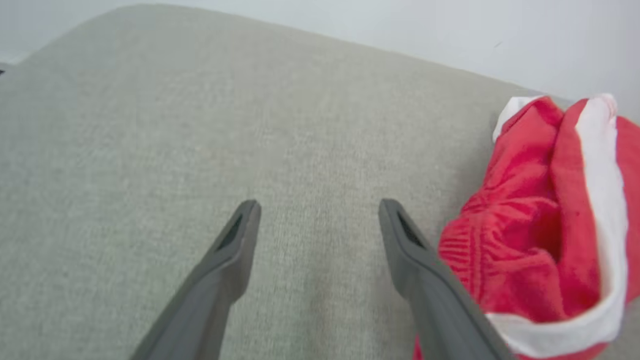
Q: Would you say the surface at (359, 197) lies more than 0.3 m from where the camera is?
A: no
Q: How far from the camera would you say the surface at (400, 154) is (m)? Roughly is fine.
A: 0.22 m
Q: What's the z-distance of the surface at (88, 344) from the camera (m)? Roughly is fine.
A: 0.12 m
